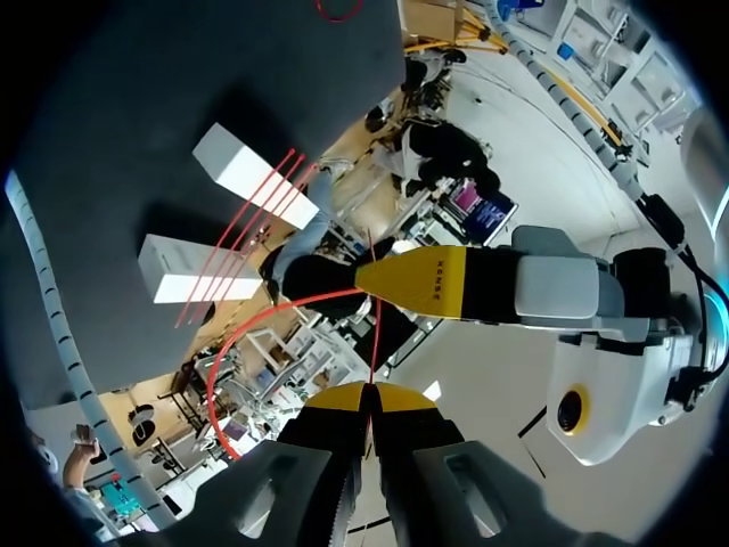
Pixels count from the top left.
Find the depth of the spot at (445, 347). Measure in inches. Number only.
189.1
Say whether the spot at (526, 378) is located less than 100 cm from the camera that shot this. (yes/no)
no
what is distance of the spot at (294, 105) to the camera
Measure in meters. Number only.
0.344
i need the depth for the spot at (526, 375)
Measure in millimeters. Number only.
1899
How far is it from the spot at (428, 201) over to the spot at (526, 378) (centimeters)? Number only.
195.6
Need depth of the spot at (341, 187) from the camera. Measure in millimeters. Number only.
2274
